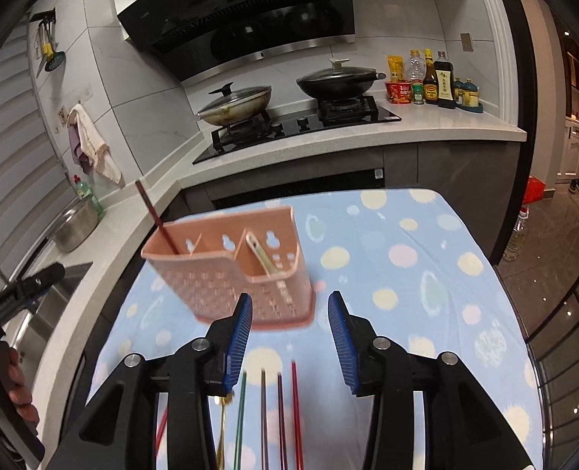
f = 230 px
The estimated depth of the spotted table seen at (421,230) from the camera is 36.0 centimetres.
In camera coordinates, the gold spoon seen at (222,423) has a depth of 20.0 centimetres.
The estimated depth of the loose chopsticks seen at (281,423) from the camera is 19.2 centimetres.
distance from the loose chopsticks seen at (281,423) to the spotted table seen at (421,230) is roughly 35.8 centimetres
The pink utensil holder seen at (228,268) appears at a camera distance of 21.9 centimetres.
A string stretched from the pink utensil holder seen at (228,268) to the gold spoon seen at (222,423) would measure 18.9 centimetres.
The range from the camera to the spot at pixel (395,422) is 4.1 centimetres.
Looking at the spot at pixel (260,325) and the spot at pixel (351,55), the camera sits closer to the spot at pixel (260,325).
